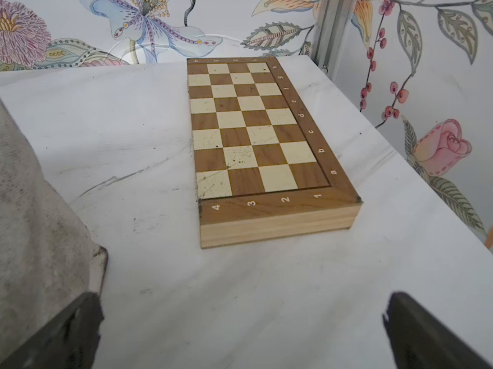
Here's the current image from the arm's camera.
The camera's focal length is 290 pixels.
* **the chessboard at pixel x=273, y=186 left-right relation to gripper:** right
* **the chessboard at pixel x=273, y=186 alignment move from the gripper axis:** 2.2 cm to the right, 4.1 cm down
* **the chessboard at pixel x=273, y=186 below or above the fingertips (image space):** above
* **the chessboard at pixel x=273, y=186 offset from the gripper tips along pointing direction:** 12.8 cm
